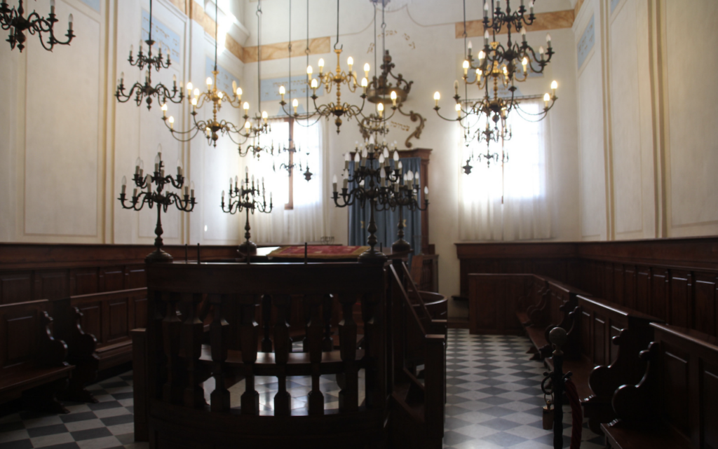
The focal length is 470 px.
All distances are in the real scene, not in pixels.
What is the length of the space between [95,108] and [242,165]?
453 cm

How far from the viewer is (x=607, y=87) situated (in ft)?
24.7

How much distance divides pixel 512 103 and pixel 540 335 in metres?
2.78

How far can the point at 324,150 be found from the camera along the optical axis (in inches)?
424

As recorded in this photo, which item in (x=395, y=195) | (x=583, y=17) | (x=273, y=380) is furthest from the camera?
(x=583, y=17)

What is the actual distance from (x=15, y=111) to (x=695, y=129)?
24.5 ft

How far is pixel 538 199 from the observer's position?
9633mm

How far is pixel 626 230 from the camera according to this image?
675cm

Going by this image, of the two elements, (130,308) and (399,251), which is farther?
(130,308)

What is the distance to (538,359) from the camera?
5.62 metres

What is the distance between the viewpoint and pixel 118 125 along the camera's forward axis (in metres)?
7.16

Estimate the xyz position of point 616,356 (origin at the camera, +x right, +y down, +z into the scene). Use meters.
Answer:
(1.61, 0.82, 2.95)

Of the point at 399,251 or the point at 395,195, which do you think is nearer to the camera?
the point at 399,251

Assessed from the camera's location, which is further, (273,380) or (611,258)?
(611,258)

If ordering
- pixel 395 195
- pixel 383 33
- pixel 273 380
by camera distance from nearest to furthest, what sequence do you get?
pixel 273 380
pixel 395 195
pixel 383 33

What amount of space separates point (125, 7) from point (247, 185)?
416cm

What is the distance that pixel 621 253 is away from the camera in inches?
235

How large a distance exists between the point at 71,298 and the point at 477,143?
7.90 meters

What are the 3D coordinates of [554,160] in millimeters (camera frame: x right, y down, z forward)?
(3989, -1299, 9625)

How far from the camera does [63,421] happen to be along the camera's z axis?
12.0 feet

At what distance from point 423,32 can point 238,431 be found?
9.91 metres

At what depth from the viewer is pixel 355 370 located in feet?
7.30

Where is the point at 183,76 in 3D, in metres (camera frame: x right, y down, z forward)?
(-3.33, -2.81, 8.98)
